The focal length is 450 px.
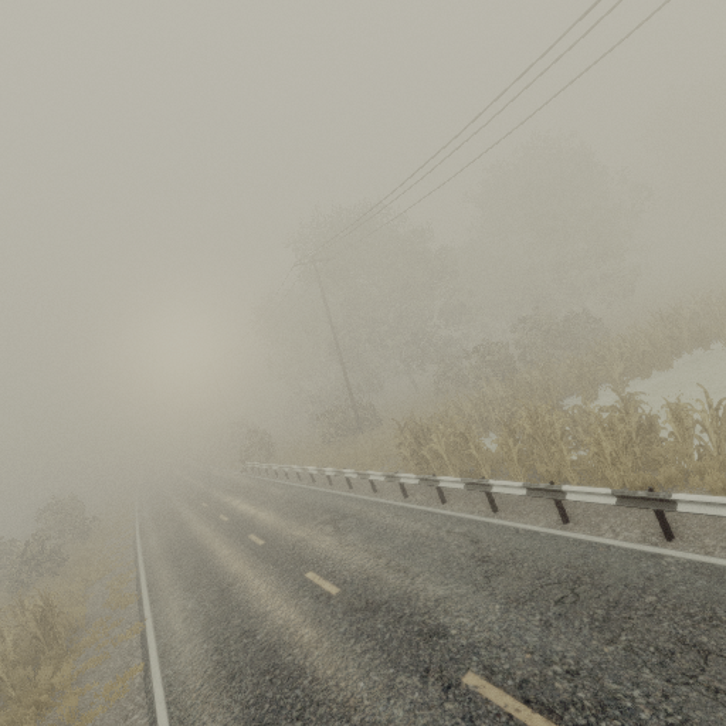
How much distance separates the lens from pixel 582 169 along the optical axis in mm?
34759

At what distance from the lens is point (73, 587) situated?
17866mm

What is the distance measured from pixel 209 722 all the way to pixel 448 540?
18.0ft

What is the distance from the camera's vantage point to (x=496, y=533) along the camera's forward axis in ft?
32.7

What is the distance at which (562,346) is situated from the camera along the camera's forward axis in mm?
26625

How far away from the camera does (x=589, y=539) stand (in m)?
8.55

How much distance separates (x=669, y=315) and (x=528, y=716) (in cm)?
2040

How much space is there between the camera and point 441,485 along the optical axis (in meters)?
12.5

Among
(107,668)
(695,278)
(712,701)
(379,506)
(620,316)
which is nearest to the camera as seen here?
(712,701)

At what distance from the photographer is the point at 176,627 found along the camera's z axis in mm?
11452

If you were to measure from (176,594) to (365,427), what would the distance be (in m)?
18.8

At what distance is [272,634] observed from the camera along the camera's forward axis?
9.24 meters

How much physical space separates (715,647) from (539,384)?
48.4 feet

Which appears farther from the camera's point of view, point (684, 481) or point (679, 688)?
point (684, 481)

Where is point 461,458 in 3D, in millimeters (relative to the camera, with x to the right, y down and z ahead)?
(3164, 3061, 15188)

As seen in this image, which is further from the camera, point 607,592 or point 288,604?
point 288,604

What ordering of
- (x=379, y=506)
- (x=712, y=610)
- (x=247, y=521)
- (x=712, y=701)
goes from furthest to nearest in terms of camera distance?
(x=247, y=521) → (x=379, y=506) → (x=712, y=610) → (x=712, y=701)

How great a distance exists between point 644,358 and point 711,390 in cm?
275

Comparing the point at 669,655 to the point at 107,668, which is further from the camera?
the point at 107,668
